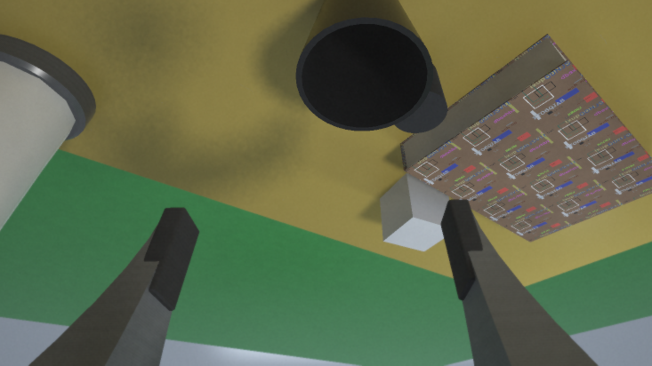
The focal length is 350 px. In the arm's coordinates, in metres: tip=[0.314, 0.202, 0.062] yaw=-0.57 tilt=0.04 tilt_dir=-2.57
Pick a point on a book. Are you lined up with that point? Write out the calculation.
Book: pixel (534, 148)
Going straight down, the gripper lands at: (332, 11)
Offset right in the picture ≈ 0.161 m
Offset up in the picture ≈ -0.102 m
Picture right, in the arm's axes = (cos(yaw), sin(yaw)) = (cos(-0.57), sin(-0.57)) = (0.842, -0.540)
Picture up, in the arm's axes = (-sin(yaw), cos(yaw)) = (0.540, 0.842)
Move = offset right × picture right + offset up × picture up = 0.161 × (0.842, -0.540) + (-0.102) × (0.540, 0.842) = (0.080, -0.173) m
New position = tip + move = (0.314, 0.202) + (0.080, -0.173) = (0.394, 0.029) m
Distance to move = √(0.080² + (-0.173)²) = 0.191 m
Lined up (within 0.02 m)? 0.191 ≥ 0.02, so no
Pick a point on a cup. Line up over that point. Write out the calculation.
Cup: pixel (363, 58)
Going straight down, the gripper lands at: (332, 11)
Offset right in the picture ≈ 0.020 m
Offset up in the picture ≈ -0.025 m
Picture right, in the arm's axes = (cos(yaw), sin(yaw)) = (cos(-0.57), sin(-0.57)) = (0.842, -0.540)
Picture up, in the arm's axes = (-sin(yaw), cos(yaw)) = (0.540, 0.842)
Move = offset right × picture right + offset up × picture up = 0.020 × (0.842, -0.540) + (-0.025) × (0.540, 0.842) = (0.003, -0.032) m
New position = tip + move = (0.314, 0.202) + (0.003, -0.032) = (0.317, 0.170) m
Distance to move = √(0.003² + (-0.032)²) = 0.032 m
Lined up already (within 0.02 m)? 0.032 ≥ 0.02, so no
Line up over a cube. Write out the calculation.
Cube: pixel (413, 214)
Going straight down, the gripper lands at: (332, 11)
Offset right in the picture ≈ 0.068 m
Offset up in the picture ≈ -0.175 m
Picture right, in the arm's axes = (cos(yaw), sin(yaw)) = (cos(-0.57), sin(-0.57)) = (0.842, -0.540)
Picture up, in the arm's axes = (-sin(yaw), cos(yaw)) = (0.540, 0.842)
Move = offset right × picture right + offset up × picture up = 0.068 × (0.842, -0.540) + (-0.175) × (0.540, 0.842) = (-0.037, -0.184) m
New position = tip + move = (0.314, 0.202) + (-0.037, -0.184) = (0.277, 0.018) m
Distance to move = √((-0.037)² + (-0.184)²) = 0.188 m
Lined up already (within 0.02 m)? 0.188 ≥ 0.02, so no
